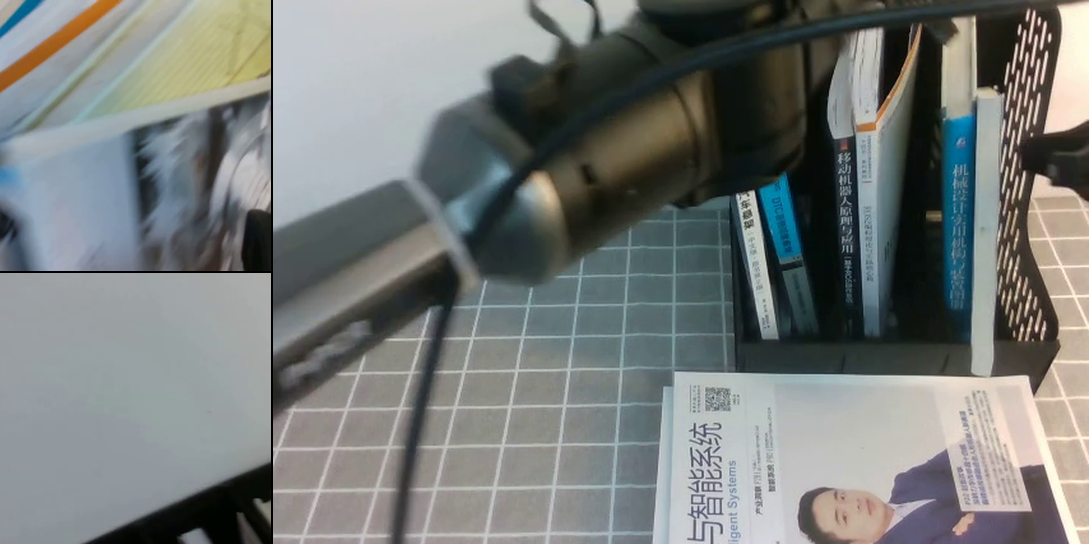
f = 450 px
> How far from the camera would you say the white wall located at (x=111, y=333) is?
A. 0.46m
B. 0.32m
B. 0.32m
> Pixel (x=15, y=465) is how far from the camera?
A. 0.67m
B. 0.14m
C. 0.31m
D. 1.44m
C. 0.31m
> distance from camera to pixel (x=138, y=295)?
A. 0.69m
B. 0.32m
C. 1.50m
D. 3.23m
B. 0.32m
